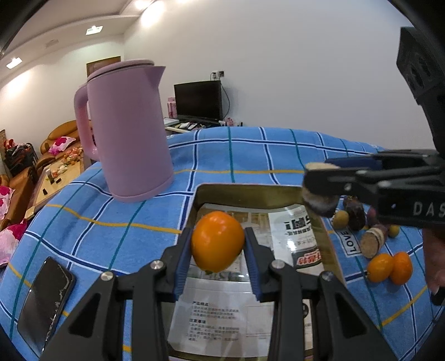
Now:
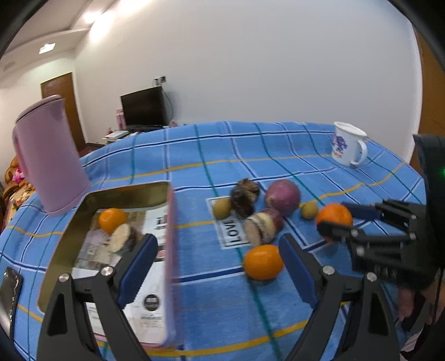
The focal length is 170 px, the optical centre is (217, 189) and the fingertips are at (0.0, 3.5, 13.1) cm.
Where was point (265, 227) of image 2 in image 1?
[381, 240]
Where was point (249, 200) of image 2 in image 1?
[364, 215]
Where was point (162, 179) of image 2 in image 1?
[270, 180]
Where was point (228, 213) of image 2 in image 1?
[346, 225]
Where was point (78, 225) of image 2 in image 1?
[190, 220]
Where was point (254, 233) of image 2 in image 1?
[373, 245]
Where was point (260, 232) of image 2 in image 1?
[378, 244]
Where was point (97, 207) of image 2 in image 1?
[203, 201]
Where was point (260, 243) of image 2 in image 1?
[376, 253]
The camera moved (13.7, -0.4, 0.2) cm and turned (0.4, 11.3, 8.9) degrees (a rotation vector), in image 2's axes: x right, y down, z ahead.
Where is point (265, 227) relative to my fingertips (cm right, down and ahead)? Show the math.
Same point in image 1: (381, 240)
Lens distortion: too large to triangulate
Depth by eye: about 17.0 cm
Right of the camera: about 5.0 cm
Down from the camera: about 3.9 cm
Offset = (right, down, depth) - fingertips = (5.0, 3.9, 17.0) - (0.0, 3.5, 13.1) = (5.0, 0.4, 3.9) cm
If I closed now, would that point be between the fingertips? no
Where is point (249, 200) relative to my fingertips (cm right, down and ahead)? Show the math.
Same point in image 1: (364, 215)
Lens distortion: too large to triangulate
Depth by eye: about 20.9 cm
Right of the camera = (x - centre x) * depth / focal length = (249 - 217) * 20.9 / 170 = 3.9 cm
Down from the camera = (y - centre y) * depth / focal length = (200 - 189) * 20.9 / 170 = 1.4 cm
Offset = (right, down, depth) - fingertips = (3.9, 1.4, 20.9) - (0.0, 3.5, 13.1) = (3.9, -2.1, 7.8) cm
If I closed now, would that point be between the fingertips? no
